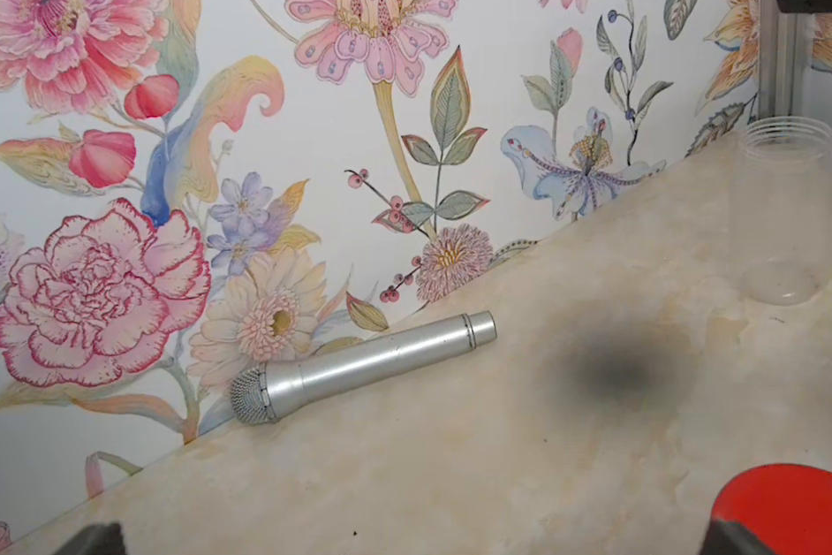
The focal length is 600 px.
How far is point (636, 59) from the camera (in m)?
0.63
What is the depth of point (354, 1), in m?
0.48
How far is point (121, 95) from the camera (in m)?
0.42
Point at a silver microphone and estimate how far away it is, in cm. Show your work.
Location: (272, 388)
Edge pixels: (231, 406), (489, 313)
Span in pixels = √((489 − 231)² + (406 − 313)²) = 274 px
Actual span ≈ 22.8 cm
Depth = focal length × actual span / span in pixels = 600 × 22.8 / 274 = 49.9 cm
